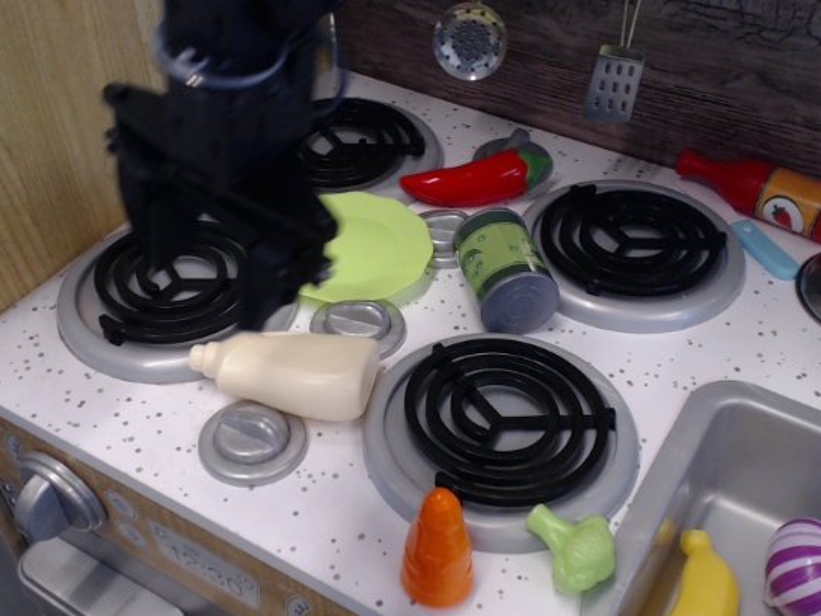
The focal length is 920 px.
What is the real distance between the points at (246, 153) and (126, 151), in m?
0.06
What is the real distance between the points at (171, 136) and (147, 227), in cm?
5.5
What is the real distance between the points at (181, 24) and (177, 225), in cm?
11.2
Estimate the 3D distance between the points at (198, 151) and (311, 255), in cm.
5.1
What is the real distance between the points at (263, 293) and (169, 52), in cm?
9.0
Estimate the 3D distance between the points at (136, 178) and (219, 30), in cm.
8.5
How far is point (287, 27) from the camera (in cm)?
27.3
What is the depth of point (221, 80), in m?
0.27
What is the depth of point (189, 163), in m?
0.32
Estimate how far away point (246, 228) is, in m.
0.33
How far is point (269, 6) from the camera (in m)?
0.26
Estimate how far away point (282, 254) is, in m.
0.32
